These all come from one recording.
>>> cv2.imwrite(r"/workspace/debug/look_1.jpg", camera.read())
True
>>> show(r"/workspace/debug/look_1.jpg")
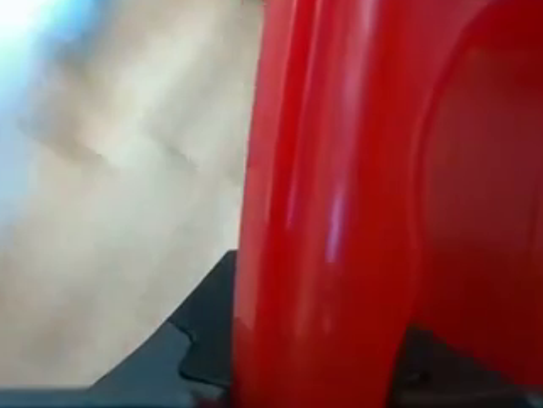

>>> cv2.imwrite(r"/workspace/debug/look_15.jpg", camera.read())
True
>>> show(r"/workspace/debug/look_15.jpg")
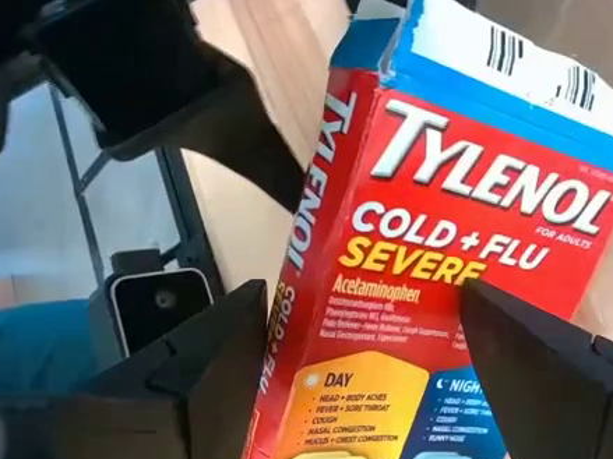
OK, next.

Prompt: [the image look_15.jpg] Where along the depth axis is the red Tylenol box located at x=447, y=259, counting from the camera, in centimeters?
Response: The camera sees the red Tylenol box located at x=447, y=259 at a depth of 9.1 centimetres.

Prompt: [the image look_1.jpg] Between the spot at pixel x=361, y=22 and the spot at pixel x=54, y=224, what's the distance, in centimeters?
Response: The spot at pixel x=361, y=22 and the spot at pixel x=54, y=224 are 42.5 centimetres apart.

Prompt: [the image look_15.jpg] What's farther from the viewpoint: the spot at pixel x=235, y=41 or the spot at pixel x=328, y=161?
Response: When the spot at pixel x=235, y=41 and the spot at pixel x=328, y=161 are compared by camera distance, the farther is the spot at pixel x=235, y=41.

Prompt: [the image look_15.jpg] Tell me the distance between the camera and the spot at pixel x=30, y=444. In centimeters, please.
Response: The distance between the camera and the spot at pixel x=30, y=444 comes out to 3.5 centimetres.

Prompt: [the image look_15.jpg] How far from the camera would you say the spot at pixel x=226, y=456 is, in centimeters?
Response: The depth of the spot at pixel x=226, y=456 is 7.7 centimetres.

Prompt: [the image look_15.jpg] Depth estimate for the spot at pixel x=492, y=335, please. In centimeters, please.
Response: The range from the camera to the spot at pixel x=492, y=335 is 8.7 centimetres.

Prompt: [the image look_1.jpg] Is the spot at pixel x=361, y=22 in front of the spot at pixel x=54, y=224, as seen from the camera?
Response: Yes.

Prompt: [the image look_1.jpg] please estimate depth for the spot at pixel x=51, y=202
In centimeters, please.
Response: The depth of the spot at pixel x=51, y=202 is 45.0 centimetres.

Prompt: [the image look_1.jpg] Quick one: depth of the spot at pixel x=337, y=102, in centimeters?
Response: The spot at pixel x=337, y=102 lies at roughly 6.4 centimetres from the camera.

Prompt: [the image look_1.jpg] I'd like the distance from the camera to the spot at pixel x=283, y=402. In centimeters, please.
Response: The camera is separated from the spot at pixel x=283, y=402 by 6.4 centimetres.

